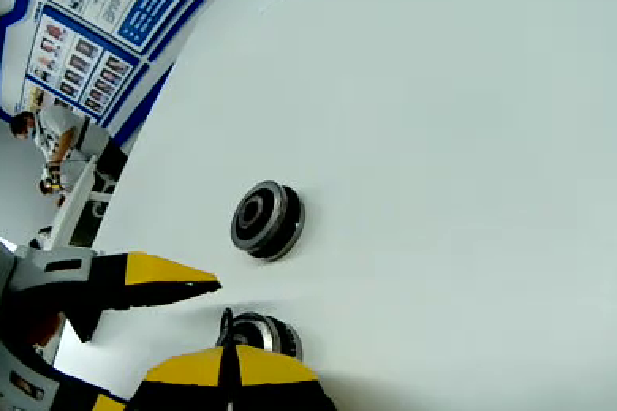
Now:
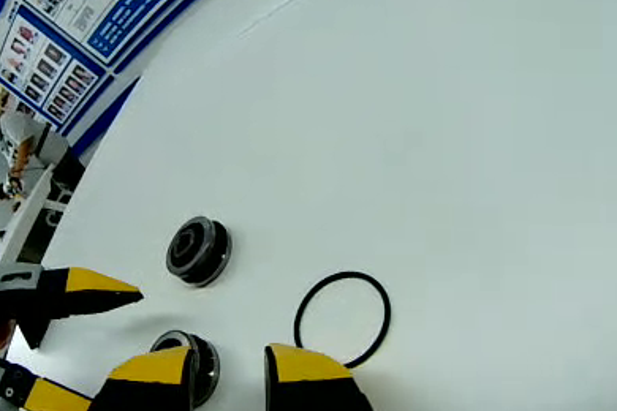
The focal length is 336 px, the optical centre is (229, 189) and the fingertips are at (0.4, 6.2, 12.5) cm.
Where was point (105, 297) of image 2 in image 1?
[173, 289]
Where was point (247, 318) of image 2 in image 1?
[327, 295]
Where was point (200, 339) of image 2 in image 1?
[278, 321]
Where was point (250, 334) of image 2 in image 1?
[330, 312]
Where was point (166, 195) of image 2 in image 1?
[225, 165]
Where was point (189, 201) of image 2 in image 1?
[252, 171]
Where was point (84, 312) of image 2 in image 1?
[147, 303]
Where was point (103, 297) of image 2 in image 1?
[171, 289]
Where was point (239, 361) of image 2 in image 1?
[320, 343]
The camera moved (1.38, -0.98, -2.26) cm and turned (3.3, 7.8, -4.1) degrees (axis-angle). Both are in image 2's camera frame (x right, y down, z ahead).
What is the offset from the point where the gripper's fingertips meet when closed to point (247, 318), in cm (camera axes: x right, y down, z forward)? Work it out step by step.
Same point in image 1: (327, 295)
Lens distortion: too large to triangulate
Estimated depth ~ 16.1 cm
Right of the camera ~ 0.9 cm
Down from the camera ~ 6.5 cm
Offset = (right, down, depth) - fingertips = (0.9, 6.5, 16.1) - (0.4, 6.2, 12.5) = (0.5, 0.3, 3.6) cm
Between the fingers? no
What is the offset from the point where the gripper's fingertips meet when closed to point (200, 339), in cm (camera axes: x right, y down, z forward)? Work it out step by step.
Same point in image 1: (278, 321)
Lens distortion: too large to triangulate
Estimated depth ~ 16.3 cm
Right of the camera ~ -1.5 cm
Down from the camera ~ 7.8 cm
Offset = (right, down, depth) - fingertips = (-1.5, 7.8, 16.3) - (0.4, 6.2, 12.5) = (-1.9, 1.6, 3.8) cm
Between the fingers? no
